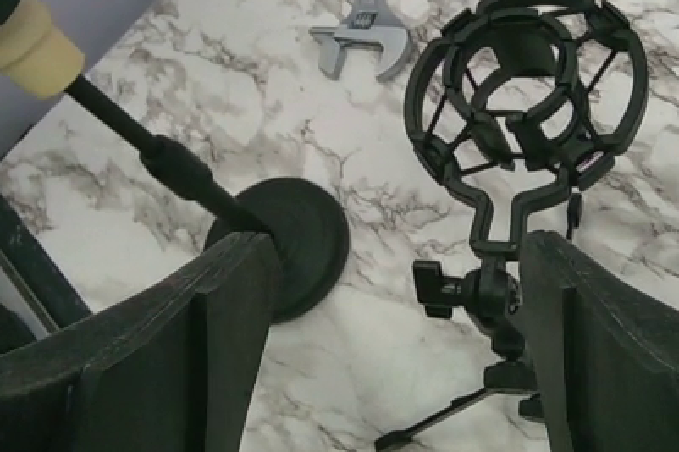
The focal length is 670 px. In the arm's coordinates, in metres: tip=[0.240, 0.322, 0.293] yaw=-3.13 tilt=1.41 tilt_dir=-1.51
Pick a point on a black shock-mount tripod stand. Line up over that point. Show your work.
Black shock-mount tripod stand: pixel (515, 29)
Going straight down, the gripper lands at: (501, 371)
Gap right in the picture ≈ 0.024 m
Gap up in the picture ≈ 0.119 m
Picture right, in the arm's axes = (cos(yaw), sin(yaw)) = (cos(-3.13), sin(-3.13)) = (-1.000, -0.012)
Picture up, in the arm's axes = (-sin(yaw), cos(yaw)) = (0.012, -1.000)
Move = gap right × picture right + gap up × picture up = 0.024 × (-1.000, -0.012) + 0.119 × (0.012, -1.000) = (-0.023, -0.119) m
Target = tip + move = (0.240, 0.322) + (-0.023, -0.119) = (0.217, 0.203) m
Distance to move = √((-0.023)² + (-0.119)²) = 0.121 m
Lined up before the move (within 0.02 m)? 0.121 ≥ 0.02, so no
